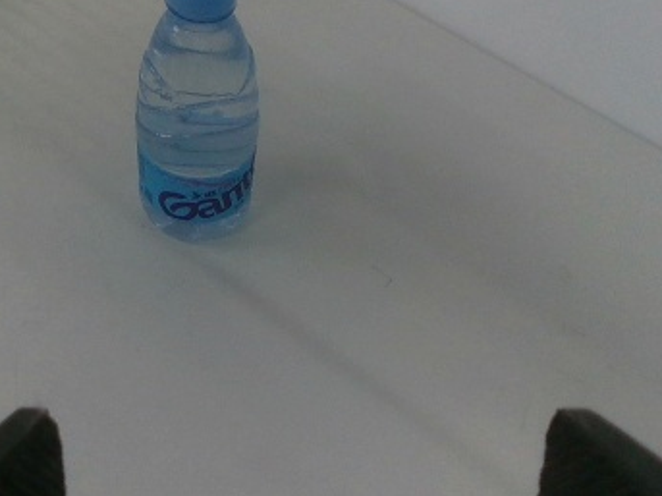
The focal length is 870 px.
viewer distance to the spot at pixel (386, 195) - 55 cm
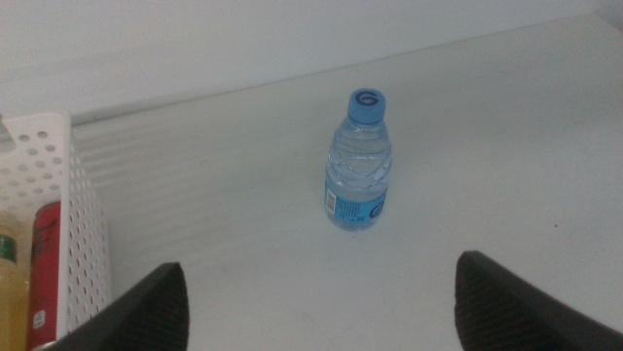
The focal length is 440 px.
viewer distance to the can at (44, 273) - 38 cm
